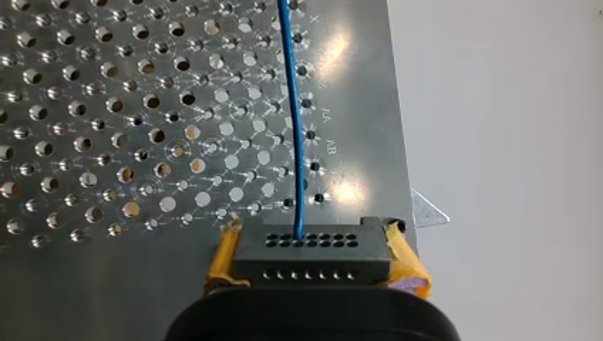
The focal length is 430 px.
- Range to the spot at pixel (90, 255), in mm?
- That's 242 mm.
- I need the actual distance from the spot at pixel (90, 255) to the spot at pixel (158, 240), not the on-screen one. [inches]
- Just about 1.5 in.
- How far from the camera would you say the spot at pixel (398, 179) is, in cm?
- Its depth is about 27.8 cm.
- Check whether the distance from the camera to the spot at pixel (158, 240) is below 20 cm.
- no
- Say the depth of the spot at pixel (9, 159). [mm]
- Somewhere near 235 mm.
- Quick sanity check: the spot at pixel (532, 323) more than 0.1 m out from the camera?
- yes
